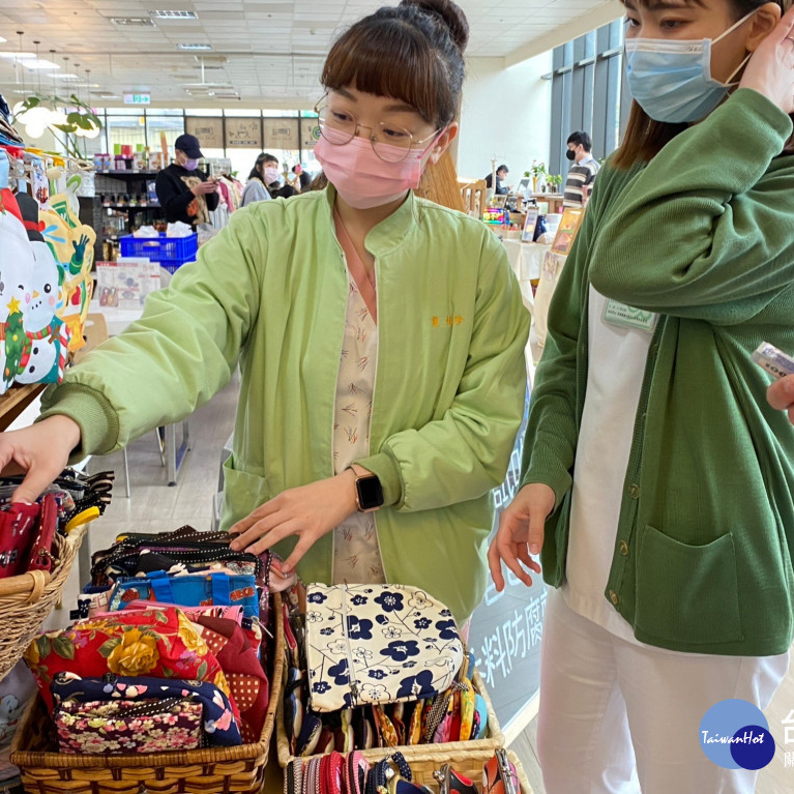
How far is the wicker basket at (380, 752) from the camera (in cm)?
98.9
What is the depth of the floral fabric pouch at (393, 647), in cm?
109.0
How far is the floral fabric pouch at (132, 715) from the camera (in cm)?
88.9
